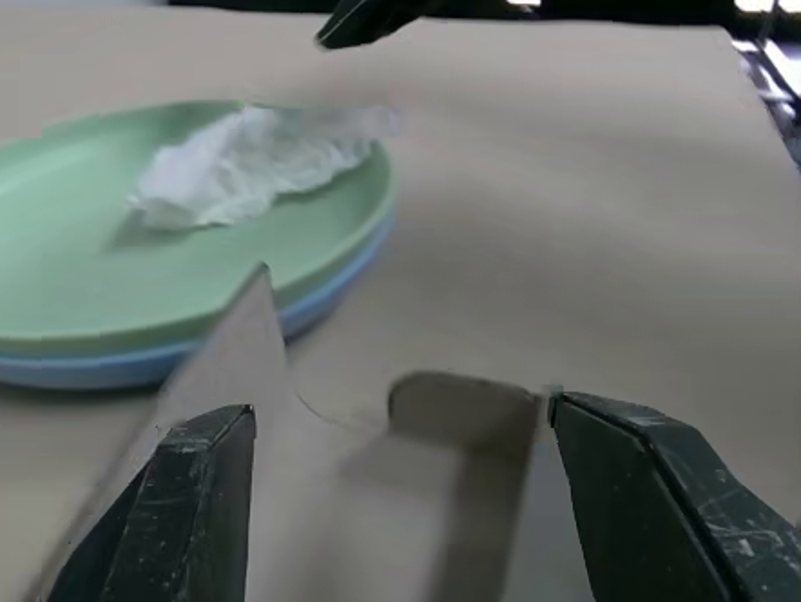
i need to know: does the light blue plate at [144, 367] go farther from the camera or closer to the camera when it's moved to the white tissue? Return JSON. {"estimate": "farther"}
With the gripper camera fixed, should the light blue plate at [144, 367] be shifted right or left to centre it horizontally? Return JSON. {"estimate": "right"}
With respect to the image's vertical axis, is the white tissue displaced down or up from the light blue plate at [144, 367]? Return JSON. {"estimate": "up"}
